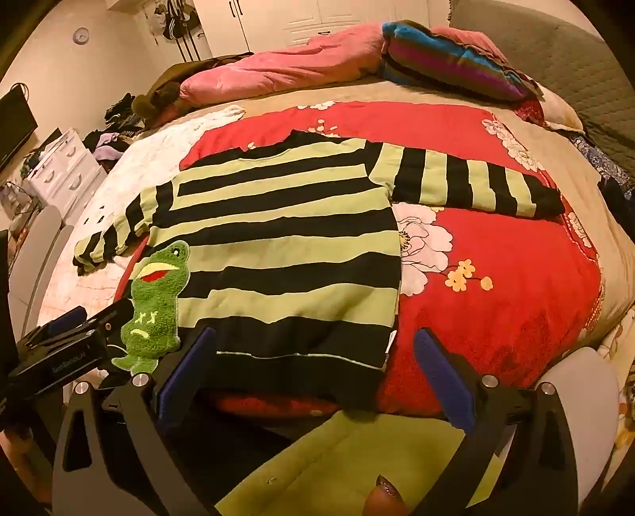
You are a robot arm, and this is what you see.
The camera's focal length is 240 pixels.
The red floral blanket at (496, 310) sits 0.22 m from the camera.
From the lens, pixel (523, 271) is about 0.23 m away.
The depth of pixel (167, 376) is 0.07 m.
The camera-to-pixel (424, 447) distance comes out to 0.18 m.
